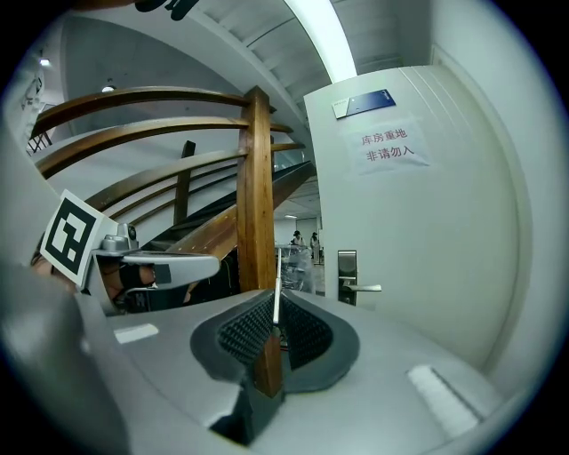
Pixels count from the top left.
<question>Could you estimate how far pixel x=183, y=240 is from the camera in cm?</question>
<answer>That's 49.3 cm.</answer>
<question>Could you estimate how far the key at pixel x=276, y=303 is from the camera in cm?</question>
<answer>That's 9.7 cm.</answer>
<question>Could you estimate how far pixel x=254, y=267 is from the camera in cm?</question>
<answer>That's 64.1 cm.</answer>
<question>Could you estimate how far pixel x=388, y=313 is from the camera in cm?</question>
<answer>That's 38.0 cm.</answer>
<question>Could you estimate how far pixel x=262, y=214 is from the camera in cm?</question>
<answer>That's 69.9 cm.</answer>
